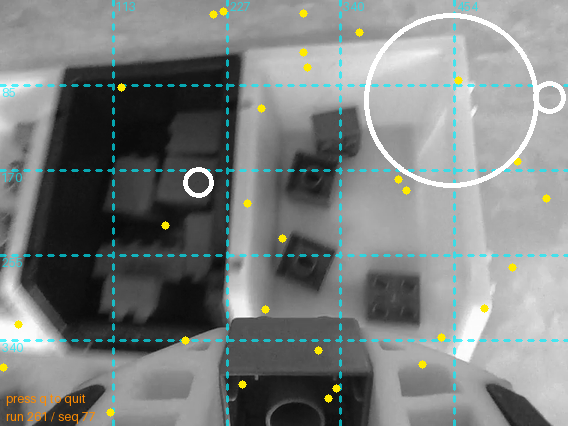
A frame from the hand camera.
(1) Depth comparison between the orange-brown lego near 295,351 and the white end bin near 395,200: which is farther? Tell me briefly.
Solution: The white end bin, by depth.
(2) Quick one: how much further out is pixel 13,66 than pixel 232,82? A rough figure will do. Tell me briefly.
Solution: 140 mm behind.
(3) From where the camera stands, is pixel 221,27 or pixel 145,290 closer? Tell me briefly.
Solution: Pretty sure it's pixel 145,290.
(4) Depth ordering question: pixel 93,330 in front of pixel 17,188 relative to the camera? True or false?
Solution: true
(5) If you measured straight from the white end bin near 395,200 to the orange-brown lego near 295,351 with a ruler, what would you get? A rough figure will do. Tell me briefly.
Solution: 192 mm
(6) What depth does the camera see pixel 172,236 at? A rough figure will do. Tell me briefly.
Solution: Somewhere near 261 mm.
